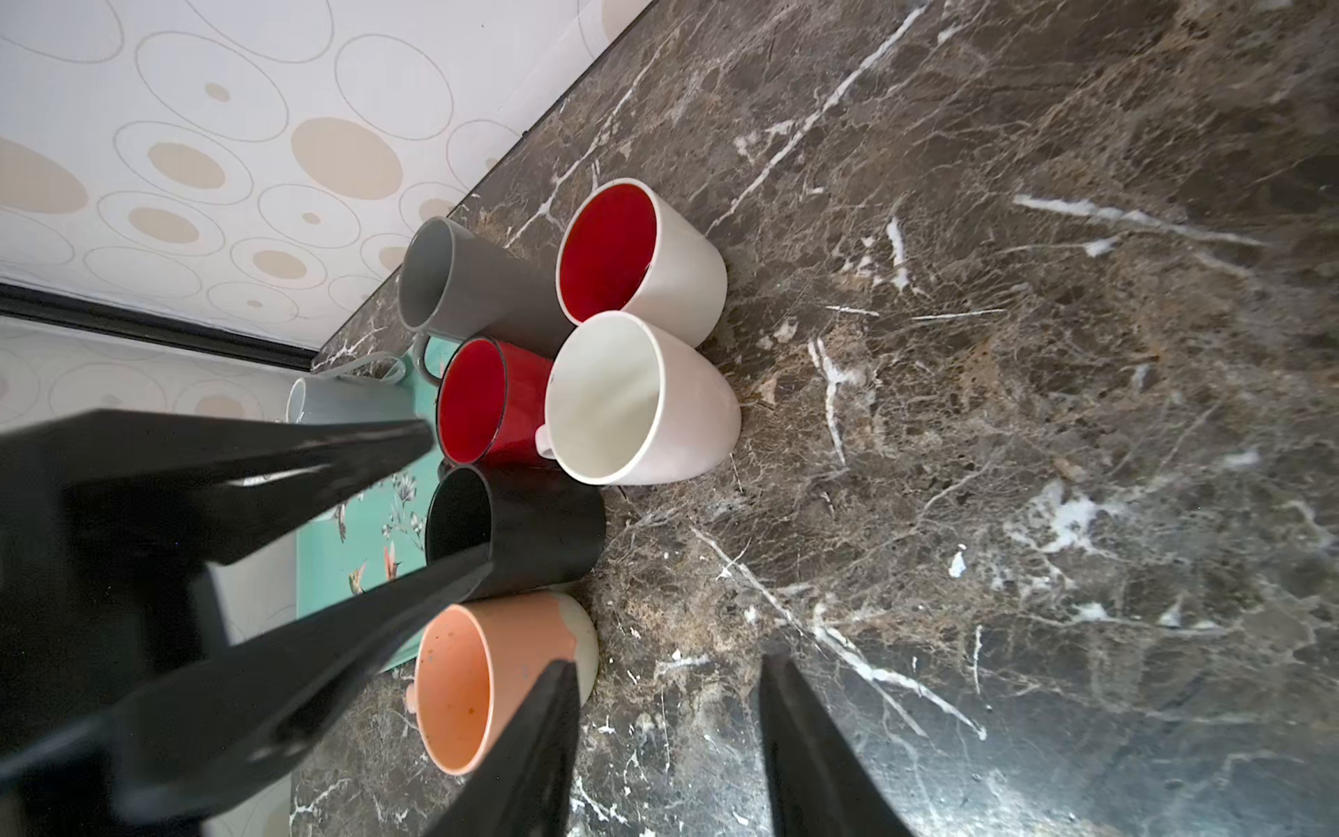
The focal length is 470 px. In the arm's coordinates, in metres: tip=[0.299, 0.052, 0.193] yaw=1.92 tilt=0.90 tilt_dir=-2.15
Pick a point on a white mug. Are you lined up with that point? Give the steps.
White mug: at (630, 242)
Where the gripper would land if lowered straight down: (882, 582)
Offset right in the picture ≈ -0.130 m
Offset up in the picture ≈ 0.202 m
Picture right, in the arm's axes = (cos(yaw), sin(yaw)) = (cos(1.92), sin(1.92)) = (-0.342, 0.940)
Picture up, in the arm's axes = (-sin(yaw), cos(yaw)) = (-0.940, -0.342)
Move = offset right · picture right + offset up · picture up = -0.130 · (-0.342, 0.940) + 0.202 · (-0.940, -0.342) = (-0.145, -0.191) m
Goal = tip + move = (0.299, 0.052) + (-0.145, -0.191) = (0.154, -0.139) m
Length of the move = √((-0.145)² + (-0.191)²) = 0.240 m
Lined up (within 0.02 m)? 0.240 ≥ 0.02, so no
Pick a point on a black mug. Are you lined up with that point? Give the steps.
Black mug: at (532, 513)
Where the gripper would land if lowered straight down: (882, 582)
Offset right in the picture ≈ -0.191 m
Offset up in the picture ≈ 0.034 m
Picture right, in the arm's axes = (cos(yaw), sin(yaw)) = (cos(1.92), sin(1.92)) = (-0.342, 0.940)
Picture up, in the arm's axes = (-sin(yaw), cos(yaw)) = (-0.940, -0.342)
Move = offset right · picture right + offset up · picture up = -0.191 · (-0.342, 0.940) + 0.034 · (-0.940, -0.342) = (0.033, -0.191) m
Goal = tip + move = (0.299, 0.052) + (0.033, -0.191) = (0.332, -0.139) m
Length of the move = √(0.033² + (-0.191)²) = 0.194 m
Lined up (within 0.02 m)? 0.194 ≥ 0.02, so no
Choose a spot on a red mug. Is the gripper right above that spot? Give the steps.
Red mug: at (471, 408)
Where the gripper would land if lowered straight down: (882, 582)
Offset right in the picture ≈ -0.279 m
Offset up in the picture ≈ 0.111 m
Picture right, in the arm's axes = (cos(yaw), sin(yaw)) = (cos(1.92), sin(1.92)) = (-0.342, 0.940)
Picture up, in the arm's axes = (-sin(yaw), cos(yaw)) = (-0.940, -0.342)
Move = offset right · picture right + offset up · picture up = -0.279 · (-0.342, 0.940) + 0.111 · (-0.940, -0.342) = (-0.009, -0.300) m
Goal = tip + move = (0.299, 0.052) + (-0.009, -0.300) = (0.290, -0.248) m
Length of the move = √((-0.009)² + (-0.300)²) = 0.300 m
Lined up (within 0.02 m)? 0.300 ≥ 0.02, so no
